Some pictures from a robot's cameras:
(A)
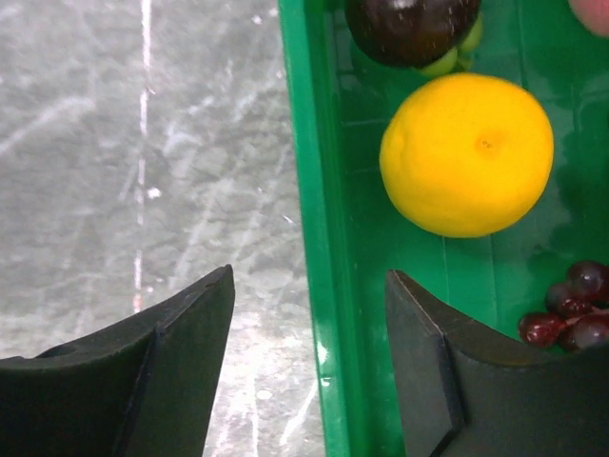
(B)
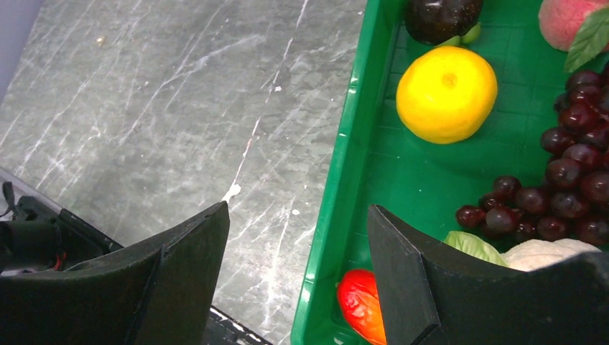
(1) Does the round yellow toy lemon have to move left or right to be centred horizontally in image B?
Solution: left
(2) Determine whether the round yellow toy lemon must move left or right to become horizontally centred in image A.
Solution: left
